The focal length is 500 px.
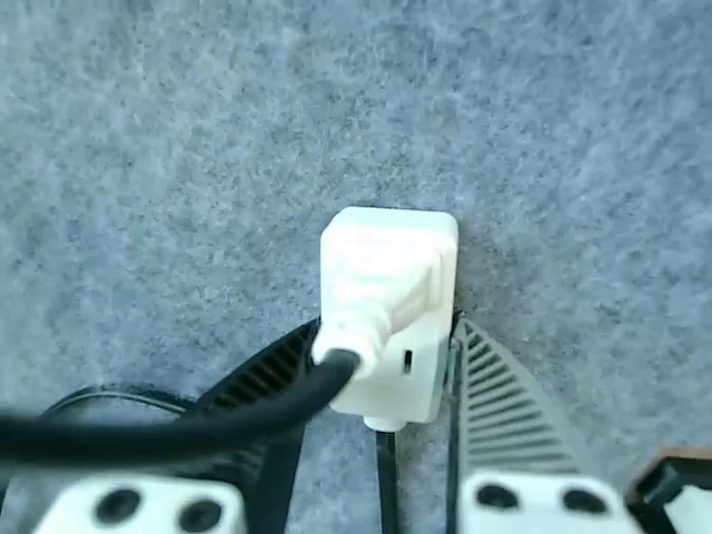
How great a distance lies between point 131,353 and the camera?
0.15 meters

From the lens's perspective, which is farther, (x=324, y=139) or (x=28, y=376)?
(x=28, y=376)

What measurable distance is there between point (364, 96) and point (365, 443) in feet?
0.32

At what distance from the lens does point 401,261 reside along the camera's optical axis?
0.352 ft

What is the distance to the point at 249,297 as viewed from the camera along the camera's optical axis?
0.456 feet

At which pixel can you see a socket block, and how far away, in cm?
(389, 255), 10.8 cm

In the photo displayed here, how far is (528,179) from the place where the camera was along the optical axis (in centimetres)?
11.5

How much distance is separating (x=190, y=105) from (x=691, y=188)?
4.60 inches

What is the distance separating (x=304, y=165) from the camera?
0.12 meters

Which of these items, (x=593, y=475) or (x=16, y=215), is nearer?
(x=593, y=475)

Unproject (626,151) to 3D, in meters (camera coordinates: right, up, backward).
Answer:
(0.059, 0.026, -0.110)

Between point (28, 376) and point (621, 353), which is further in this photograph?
point (28, 376)

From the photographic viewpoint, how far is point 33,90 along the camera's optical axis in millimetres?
132

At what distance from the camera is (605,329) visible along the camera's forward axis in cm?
12.2

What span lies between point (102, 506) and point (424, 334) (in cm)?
7.0

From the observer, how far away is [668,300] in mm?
117

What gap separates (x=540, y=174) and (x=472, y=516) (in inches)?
2.97

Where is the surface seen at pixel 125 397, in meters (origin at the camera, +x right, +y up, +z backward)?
(-0.072, -0.040, -0.159)
